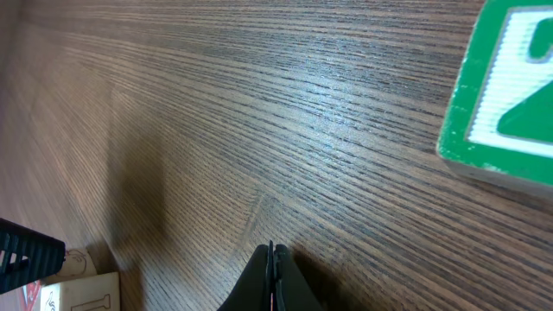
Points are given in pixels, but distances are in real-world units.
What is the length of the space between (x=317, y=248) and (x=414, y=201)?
33 millimetres

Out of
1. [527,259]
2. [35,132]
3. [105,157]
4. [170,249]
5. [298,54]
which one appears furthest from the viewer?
[35,132]

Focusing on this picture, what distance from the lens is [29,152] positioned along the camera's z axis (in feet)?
1.007

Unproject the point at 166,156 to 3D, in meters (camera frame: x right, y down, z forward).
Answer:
(-0.057, 0.001, 0.148)

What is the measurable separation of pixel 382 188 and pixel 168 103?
122 millimetres

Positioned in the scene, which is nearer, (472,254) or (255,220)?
(472,254)

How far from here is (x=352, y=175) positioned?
0.285 feet

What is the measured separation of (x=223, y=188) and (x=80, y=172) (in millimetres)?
160

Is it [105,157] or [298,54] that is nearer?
[298,54]

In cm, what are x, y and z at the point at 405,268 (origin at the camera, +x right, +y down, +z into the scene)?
(3.5, 3.1, 7.5)

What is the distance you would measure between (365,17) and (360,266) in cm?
7.8

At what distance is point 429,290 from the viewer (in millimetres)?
71

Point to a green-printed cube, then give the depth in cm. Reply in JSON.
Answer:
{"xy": [510, 96], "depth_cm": 4.3}

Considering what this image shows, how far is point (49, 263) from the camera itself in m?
0.151

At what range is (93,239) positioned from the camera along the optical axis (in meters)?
0.187

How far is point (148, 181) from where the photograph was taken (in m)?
0.156

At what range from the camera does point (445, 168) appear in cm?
7.2

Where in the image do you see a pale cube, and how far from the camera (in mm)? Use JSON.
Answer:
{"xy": [79, 295], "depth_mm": 143}

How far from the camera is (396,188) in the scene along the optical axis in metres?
0.079
